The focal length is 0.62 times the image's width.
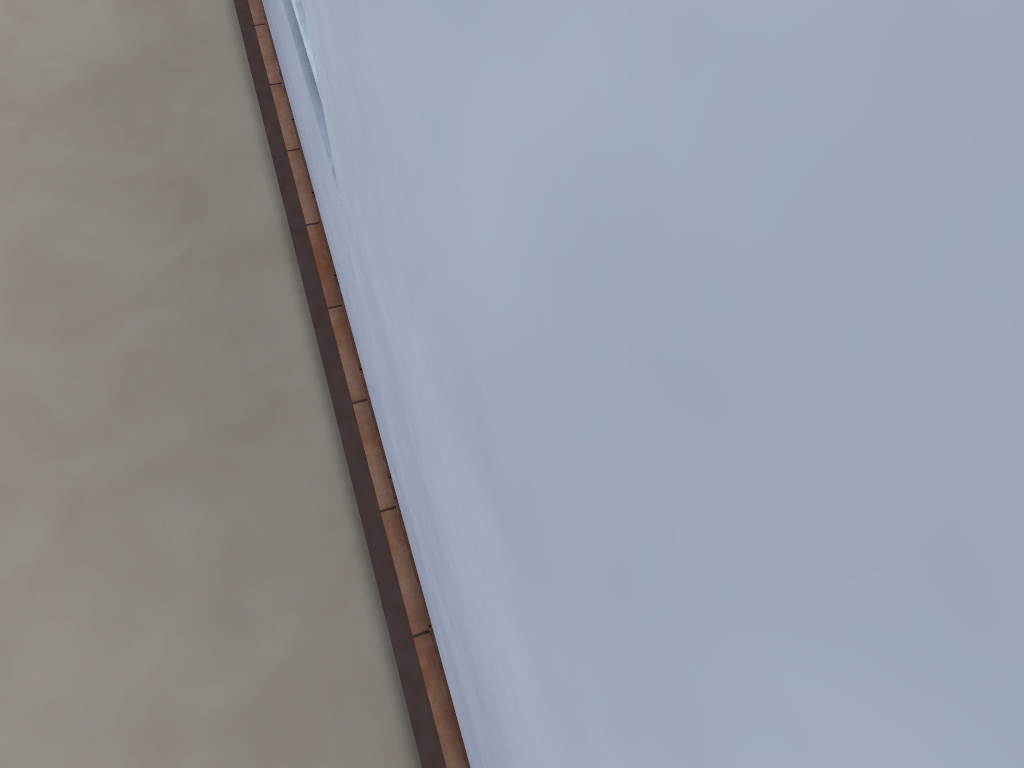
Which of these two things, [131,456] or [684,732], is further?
[131,456]

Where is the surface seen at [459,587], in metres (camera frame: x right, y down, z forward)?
(-0.036, 0.138, 0.440)

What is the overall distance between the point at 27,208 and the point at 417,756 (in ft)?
6.482

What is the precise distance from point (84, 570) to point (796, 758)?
1908 mm

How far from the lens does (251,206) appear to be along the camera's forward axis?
6.923ft

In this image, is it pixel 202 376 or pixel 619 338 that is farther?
pixel 202 376

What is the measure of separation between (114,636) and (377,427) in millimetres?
778

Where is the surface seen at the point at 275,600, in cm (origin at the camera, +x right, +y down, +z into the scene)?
(-58.5, 53.5, 160.4)

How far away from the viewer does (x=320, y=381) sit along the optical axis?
187.0 centimetres

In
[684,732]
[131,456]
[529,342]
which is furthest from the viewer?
[131,456]

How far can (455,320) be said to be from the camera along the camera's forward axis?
0.196 metres

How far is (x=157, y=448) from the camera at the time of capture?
1.736 metres

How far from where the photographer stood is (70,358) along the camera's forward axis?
1820 millimetres

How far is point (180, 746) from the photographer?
1452 millimetres

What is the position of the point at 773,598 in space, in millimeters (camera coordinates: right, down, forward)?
(26, 21, 64)

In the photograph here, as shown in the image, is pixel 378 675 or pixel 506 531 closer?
pixel 506 531

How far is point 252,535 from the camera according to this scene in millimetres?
1665

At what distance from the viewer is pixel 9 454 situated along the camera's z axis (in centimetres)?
168.8

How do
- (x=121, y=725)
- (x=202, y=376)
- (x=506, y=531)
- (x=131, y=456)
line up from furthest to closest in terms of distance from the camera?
(x=202, y=376)
(x=131, y=456)
(x=121, y=725)
(x=506, y=531)

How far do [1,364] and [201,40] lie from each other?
1395 mm

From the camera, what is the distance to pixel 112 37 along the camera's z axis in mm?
2370

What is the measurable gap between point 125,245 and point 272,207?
451 millimetres

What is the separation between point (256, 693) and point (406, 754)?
0.377 meters
